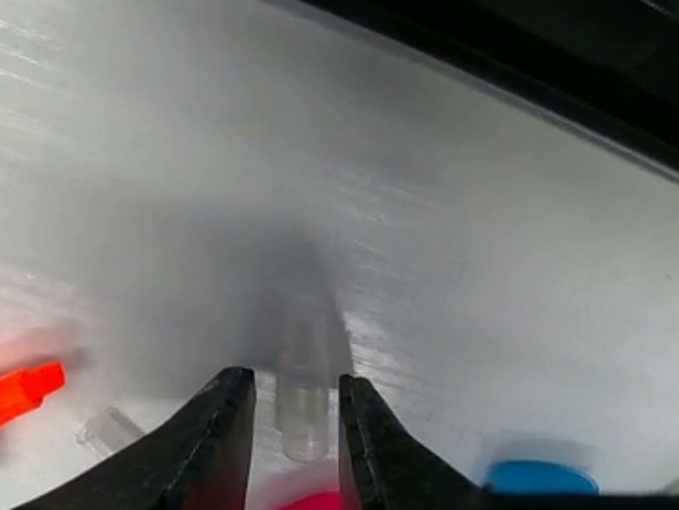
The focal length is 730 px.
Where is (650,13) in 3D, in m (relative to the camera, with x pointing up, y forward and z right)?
(0.030, 0.093, 0.038)

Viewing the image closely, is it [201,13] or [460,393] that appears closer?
[201,13]

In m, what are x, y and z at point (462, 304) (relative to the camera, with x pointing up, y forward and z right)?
(-0.010, 0.153, 0.026)

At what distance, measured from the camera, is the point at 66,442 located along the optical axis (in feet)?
0.480

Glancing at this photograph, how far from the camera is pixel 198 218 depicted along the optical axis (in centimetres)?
13.5

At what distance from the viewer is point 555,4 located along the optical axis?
0.310ft

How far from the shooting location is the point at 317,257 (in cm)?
14.3

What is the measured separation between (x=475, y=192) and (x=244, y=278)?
48mm

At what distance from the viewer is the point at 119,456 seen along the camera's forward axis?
0.095m

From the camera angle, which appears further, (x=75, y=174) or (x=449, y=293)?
(x=449, y=293)

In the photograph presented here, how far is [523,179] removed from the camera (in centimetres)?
14.6

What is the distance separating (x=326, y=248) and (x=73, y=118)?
51mm

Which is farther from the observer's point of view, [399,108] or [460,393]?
[460,393]

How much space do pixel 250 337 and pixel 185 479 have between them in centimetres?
5.8

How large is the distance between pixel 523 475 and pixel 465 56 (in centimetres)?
10.5

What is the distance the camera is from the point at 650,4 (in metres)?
0.092

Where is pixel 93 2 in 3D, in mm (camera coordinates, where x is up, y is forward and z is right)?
(40, 119, -40)

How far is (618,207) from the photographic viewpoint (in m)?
0.152

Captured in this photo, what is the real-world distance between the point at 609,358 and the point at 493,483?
0.128 ft

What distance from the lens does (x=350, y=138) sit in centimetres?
13.6

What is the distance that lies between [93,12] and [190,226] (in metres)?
0.039
